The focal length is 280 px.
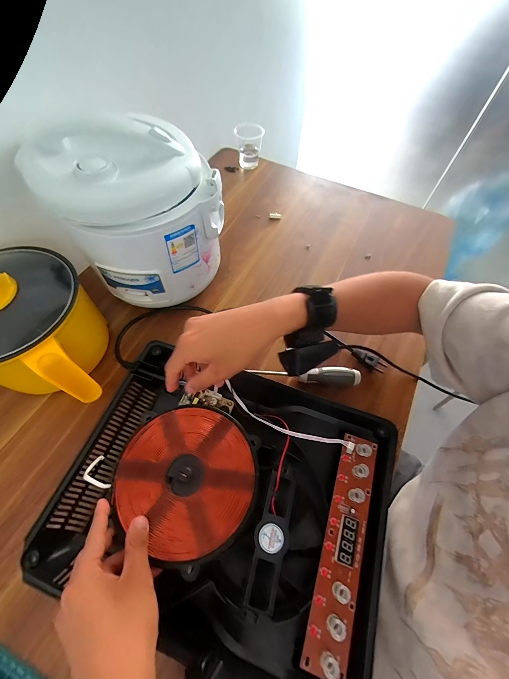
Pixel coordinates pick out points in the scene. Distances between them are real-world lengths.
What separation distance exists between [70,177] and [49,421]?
1.046 feet

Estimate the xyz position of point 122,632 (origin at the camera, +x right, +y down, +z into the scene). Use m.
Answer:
(-0.095, 0.211, 0.200)

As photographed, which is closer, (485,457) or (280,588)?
(485,457)

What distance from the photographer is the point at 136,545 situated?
26.1cm

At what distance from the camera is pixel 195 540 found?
0.922 feet

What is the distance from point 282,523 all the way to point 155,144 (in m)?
0.460

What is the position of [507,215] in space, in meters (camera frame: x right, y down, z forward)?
(0.987, -0.486, 1.083)

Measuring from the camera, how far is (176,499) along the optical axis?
0.300 metres

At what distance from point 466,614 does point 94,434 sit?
0.398 meters

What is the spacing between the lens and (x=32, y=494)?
351 mm

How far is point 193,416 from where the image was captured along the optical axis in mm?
345

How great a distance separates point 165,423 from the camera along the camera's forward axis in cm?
33.8

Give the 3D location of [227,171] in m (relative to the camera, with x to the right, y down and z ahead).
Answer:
(-0.070, -0.431, 0.713)

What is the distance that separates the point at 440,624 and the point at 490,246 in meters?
1.467

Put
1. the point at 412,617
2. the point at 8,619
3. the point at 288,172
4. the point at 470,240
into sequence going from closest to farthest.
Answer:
the point at 412,617, the point at 8,619, the point at 288,172, the point at 470,240

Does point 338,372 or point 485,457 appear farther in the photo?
point 338,372

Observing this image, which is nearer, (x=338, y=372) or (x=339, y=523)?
(x=339, y=523)

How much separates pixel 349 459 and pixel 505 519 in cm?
14.1

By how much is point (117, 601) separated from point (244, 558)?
137 millimetres

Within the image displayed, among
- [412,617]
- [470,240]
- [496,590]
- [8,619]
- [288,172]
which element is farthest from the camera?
[470,240]

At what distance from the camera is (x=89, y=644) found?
195mm

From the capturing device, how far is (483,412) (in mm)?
285

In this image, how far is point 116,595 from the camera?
0.217 m
